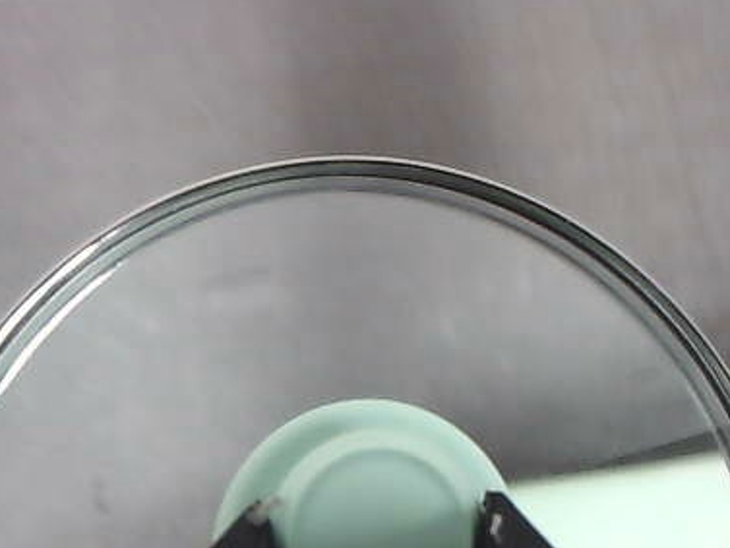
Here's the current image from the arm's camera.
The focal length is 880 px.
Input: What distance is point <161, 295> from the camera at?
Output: ~7.0 inches
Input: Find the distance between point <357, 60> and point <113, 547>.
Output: ~13.3 inches
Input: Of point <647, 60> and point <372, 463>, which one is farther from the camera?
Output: Point <647, 60>
